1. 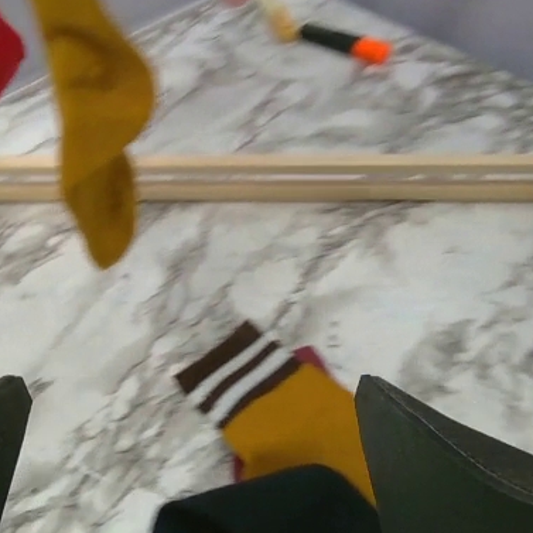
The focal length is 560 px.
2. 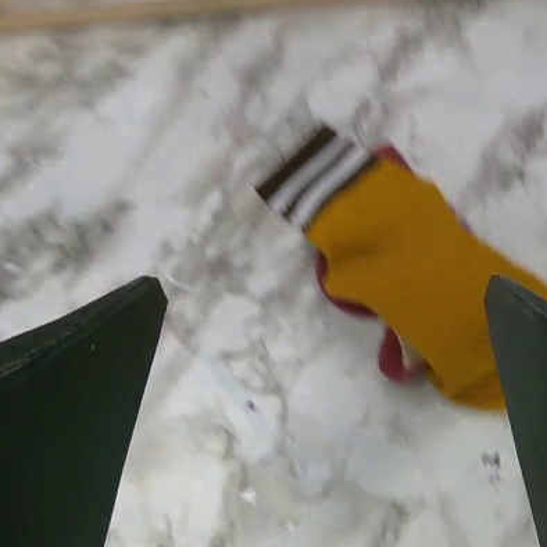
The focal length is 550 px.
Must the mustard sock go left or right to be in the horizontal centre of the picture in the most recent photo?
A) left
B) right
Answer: A)
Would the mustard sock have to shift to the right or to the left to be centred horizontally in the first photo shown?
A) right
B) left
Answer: A)
